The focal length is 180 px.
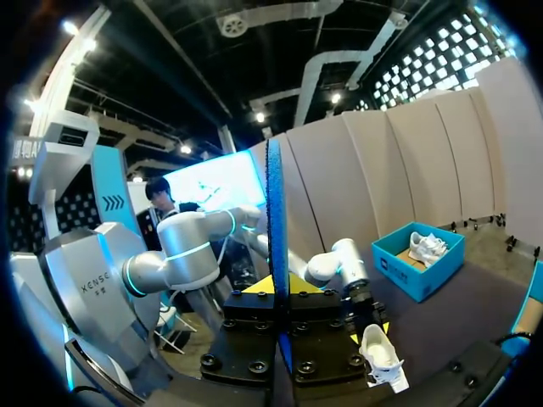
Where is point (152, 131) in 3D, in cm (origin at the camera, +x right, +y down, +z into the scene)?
(-369.7, -215.8, 366.9)

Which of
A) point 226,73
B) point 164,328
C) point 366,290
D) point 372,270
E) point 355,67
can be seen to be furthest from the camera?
point 355,67

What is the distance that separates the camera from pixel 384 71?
11.641ft

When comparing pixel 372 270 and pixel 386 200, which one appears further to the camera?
pixel 386 200

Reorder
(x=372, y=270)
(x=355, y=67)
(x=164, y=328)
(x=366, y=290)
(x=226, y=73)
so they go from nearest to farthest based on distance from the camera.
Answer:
(x=366, y=290)
(x=372, y=270)
(x=164, y=328)
(x=226, y=73)
(x=355, y=67)

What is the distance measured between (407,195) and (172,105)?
522.3 centimetres

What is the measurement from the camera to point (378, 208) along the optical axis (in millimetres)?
1851

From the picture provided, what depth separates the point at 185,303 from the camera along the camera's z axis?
2325 millimetres

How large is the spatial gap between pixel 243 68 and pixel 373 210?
413.8 centimetres

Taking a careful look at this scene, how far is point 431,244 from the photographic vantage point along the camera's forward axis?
576 mm

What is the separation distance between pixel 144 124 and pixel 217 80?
7.296 feet

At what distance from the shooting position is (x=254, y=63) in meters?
3.143

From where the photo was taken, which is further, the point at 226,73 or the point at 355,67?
the point at 355,67

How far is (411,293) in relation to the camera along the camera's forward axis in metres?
0.492

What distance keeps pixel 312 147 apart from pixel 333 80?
14.132 ft

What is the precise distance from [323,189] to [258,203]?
0.744m

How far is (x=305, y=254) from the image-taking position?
2.131 metres

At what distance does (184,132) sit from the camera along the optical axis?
4.407m

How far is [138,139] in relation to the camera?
11.524ft

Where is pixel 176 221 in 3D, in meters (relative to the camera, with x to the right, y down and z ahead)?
(-0.252, 0.031, 0.367)

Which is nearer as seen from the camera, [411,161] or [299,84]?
[411,161]

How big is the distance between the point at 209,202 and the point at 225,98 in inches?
151.35

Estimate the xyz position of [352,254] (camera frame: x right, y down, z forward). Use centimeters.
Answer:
(24.2, 16.3, 58.2)
